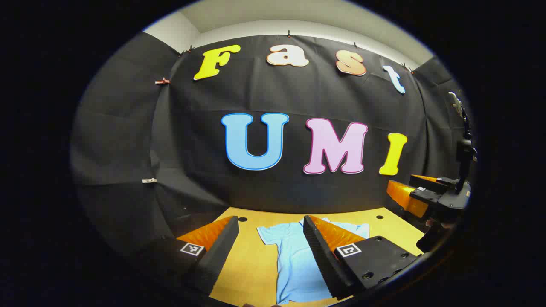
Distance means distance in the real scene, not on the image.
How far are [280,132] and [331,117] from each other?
0.930ft

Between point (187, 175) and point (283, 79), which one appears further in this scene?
point (187, 175)

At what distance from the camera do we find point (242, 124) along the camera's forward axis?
66.8 cm

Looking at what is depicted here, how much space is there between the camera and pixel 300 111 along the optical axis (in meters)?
0.653

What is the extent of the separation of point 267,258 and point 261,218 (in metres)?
0.348

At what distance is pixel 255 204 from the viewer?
800mm

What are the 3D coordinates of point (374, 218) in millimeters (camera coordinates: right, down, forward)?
(632, 452, 621)

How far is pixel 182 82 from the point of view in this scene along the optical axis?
25.97 inches

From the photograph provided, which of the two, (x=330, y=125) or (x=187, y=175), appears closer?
(x=330, y=125)

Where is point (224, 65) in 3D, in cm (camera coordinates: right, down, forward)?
(-32.8, -66.2, 64.4)

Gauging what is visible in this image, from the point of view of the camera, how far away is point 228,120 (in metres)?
0.669

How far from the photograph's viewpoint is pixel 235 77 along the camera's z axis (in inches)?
25.62

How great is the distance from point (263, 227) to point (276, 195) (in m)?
0.214

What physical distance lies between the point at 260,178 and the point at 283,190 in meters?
0.143

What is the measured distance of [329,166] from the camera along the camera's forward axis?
0.674 meters

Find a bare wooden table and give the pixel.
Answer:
(248, 264)

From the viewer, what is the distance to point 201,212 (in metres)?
0.736
